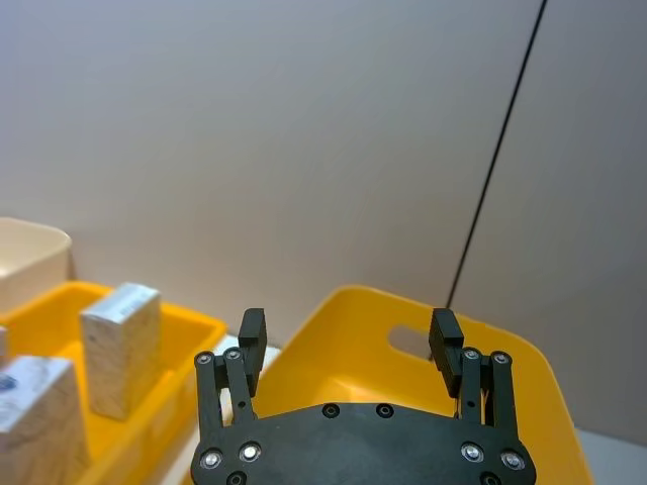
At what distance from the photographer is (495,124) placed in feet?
1.213

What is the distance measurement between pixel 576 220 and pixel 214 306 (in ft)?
1.341

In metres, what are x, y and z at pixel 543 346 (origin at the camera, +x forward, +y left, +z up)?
(0.427, -0.236, -0.113)

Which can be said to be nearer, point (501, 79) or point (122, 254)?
point (501, 79)

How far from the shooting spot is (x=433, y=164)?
0.392m

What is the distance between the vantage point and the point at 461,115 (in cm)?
37.3

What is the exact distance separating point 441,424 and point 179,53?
1.383ft

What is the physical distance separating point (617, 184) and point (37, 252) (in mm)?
652

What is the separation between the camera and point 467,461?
105 mm

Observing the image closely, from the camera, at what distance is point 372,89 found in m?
0.381

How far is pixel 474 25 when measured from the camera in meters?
0.349

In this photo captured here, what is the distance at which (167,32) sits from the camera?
1.308ft

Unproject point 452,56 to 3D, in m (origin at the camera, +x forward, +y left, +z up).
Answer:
(0.359, -0.116, 0.170)

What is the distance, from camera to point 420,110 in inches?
14.91

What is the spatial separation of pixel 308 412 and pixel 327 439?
1.0 centimetres

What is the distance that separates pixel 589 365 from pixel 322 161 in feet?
1.179

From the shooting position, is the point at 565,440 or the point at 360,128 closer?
the point at 565,440

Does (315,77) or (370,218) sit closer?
(315,77)

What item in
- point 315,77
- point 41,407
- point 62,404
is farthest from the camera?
point 315,77

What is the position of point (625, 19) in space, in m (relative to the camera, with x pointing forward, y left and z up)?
(0.327, -0.249, 0.185)

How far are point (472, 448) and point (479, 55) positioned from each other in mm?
348

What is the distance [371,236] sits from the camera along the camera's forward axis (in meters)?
0.427

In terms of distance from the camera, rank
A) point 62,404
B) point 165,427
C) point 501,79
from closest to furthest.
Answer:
point 62,404 < point 165,427 < point 501,79
